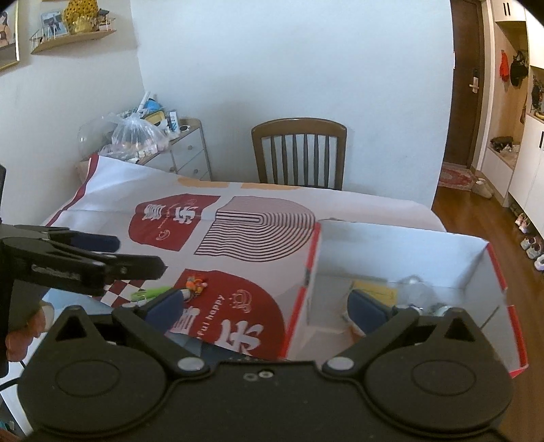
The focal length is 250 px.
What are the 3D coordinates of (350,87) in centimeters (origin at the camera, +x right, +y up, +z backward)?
(37.7, 65.2, -96.3)

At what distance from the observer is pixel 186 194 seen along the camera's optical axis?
0.67 meters

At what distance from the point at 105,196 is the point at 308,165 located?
3.109 feet

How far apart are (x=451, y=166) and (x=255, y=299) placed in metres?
2.93

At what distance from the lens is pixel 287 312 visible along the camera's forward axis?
1.185 feet

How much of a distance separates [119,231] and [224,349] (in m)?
0.44

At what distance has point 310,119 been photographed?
1.09 m

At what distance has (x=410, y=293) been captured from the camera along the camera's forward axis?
0.35 m

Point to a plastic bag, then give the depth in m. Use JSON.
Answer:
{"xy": [139, 135], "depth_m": 0.915}

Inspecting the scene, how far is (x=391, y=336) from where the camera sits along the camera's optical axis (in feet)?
0.22

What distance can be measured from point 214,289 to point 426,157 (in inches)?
46.88

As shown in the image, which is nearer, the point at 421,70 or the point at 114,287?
the point at 114,287

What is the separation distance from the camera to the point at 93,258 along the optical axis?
0.455 feet

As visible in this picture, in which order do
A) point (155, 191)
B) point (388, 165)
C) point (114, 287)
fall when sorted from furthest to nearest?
point (388, 165)
point (155, 191)
point (114, 287)

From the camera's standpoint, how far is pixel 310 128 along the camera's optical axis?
1.11 metres

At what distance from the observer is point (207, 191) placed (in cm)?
67.4

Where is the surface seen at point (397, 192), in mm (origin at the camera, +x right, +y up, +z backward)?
(699, 216, -1213)

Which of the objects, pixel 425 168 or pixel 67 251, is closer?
pixel 67 251
